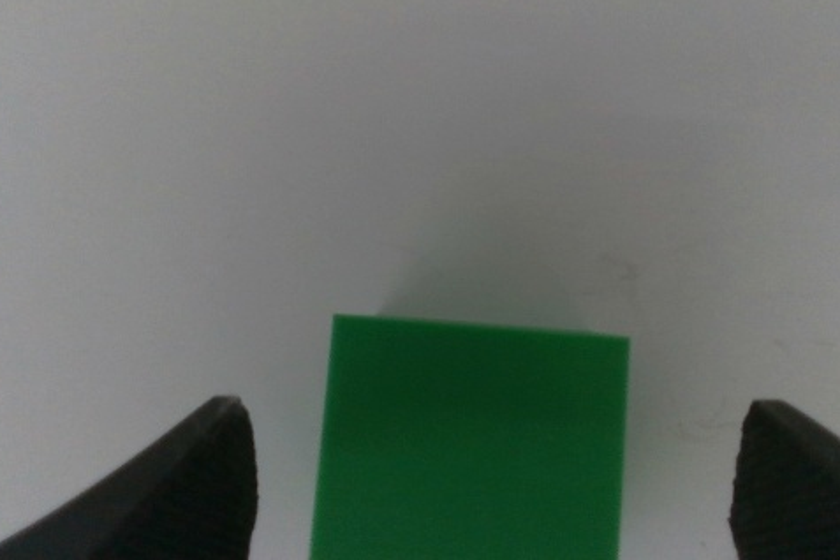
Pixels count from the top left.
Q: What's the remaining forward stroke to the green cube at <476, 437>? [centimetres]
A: approx. 2.1 cm
